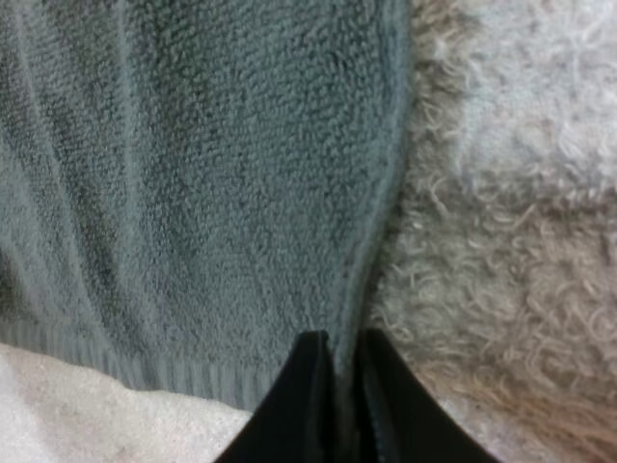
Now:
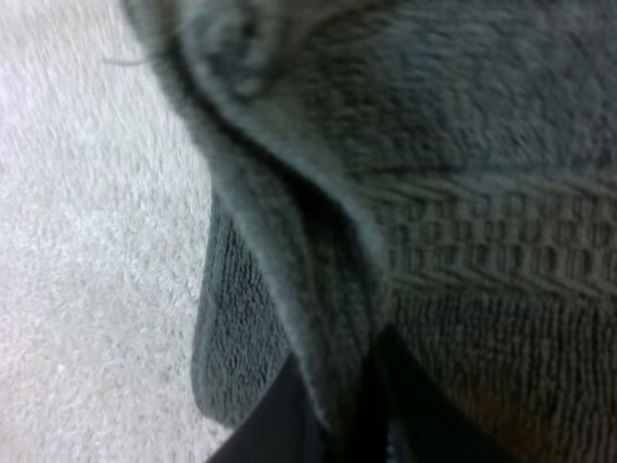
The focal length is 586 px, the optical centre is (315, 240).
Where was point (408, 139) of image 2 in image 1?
out of view
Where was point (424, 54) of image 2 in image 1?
out of view
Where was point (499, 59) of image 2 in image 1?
out of view
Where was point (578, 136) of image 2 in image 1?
out of view
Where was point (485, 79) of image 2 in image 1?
out of view
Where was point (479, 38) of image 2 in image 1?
out of view
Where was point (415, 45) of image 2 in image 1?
out of view
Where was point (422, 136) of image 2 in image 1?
out of view
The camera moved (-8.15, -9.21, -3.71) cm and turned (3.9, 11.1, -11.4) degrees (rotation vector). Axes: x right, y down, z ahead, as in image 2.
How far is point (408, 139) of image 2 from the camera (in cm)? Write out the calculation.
In image 1: out of view, so can't triangulate
Estimated depth ≈ 14.9 cm
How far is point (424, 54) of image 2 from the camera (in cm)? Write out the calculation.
In image 1: out of view, so can't triangulate
Estimated depth ≈ 14.7 cm
